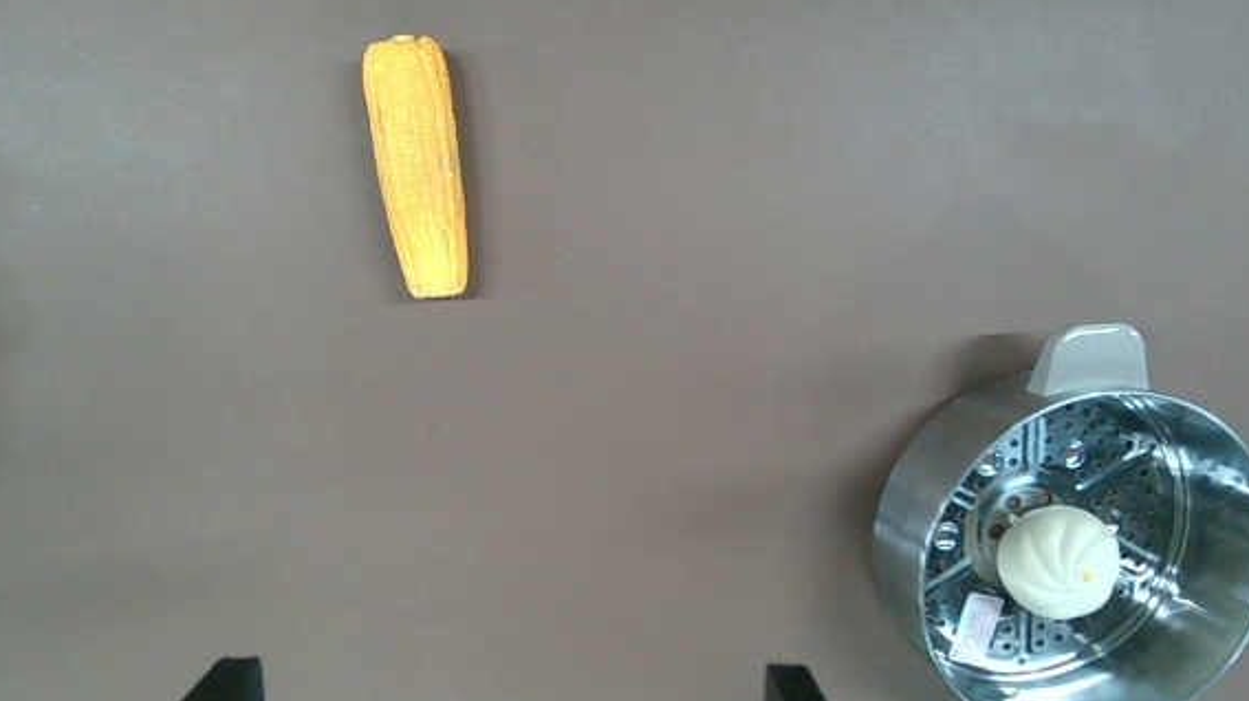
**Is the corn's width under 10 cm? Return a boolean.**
True

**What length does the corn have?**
15.4 cm

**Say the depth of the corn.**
49.1 cm

